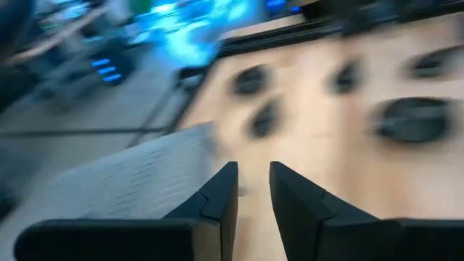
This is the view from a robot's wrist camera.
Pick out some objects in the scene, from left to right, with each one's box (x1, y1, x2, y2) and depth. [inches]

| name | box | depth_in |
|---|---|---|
| round black object | [235, 65, 268, 95] | 20.5 |
| black plastic part | [251, 100, 278, 138] | 16.8 |
| black plastic part | [333, 59, 361, 94] | 17.2 |
| round black object | [378, 98, 451, 143] | 11.9 |
| black plastic part | [409, 46, 463, 78] | 15.0 |

